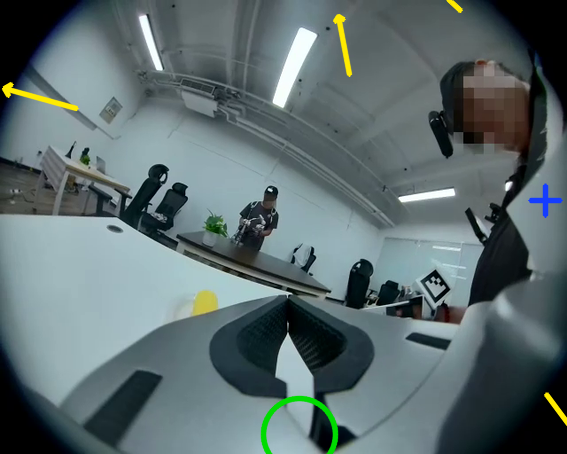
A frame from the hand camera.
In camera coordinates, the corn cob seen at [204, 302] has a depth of 0.23 m.
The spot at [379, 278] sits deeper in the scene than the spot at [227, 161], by 0.47 m.
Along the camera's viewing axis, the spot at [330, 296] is 3.26 m out.
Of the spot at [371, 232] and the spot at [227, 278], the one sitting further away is the spot at [371, 232].
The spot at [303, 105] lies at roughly 2.25 m from the camera.
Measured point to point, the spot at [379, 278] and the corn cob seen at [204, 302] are 4.20 m apart.
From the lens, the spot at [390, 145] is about 2.20 m away.
